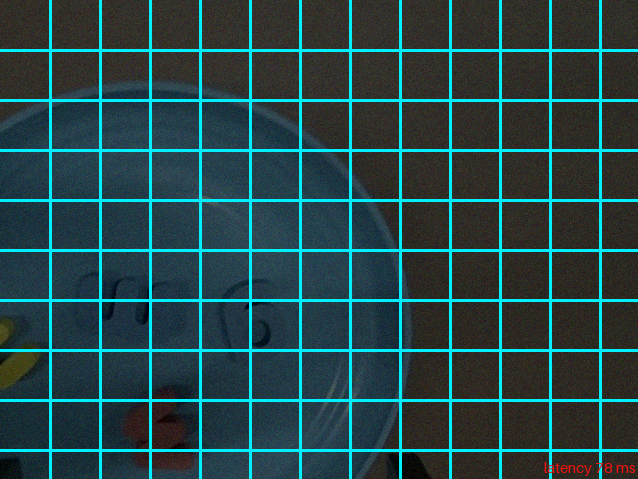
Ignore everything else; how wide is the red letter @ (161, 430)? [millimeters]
Something like 23 millimetres.
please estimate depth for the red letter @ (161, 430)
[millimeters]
Estimated at 248 millimetres.
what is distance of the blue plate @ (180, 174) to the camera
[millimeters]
About 239 millimetres.
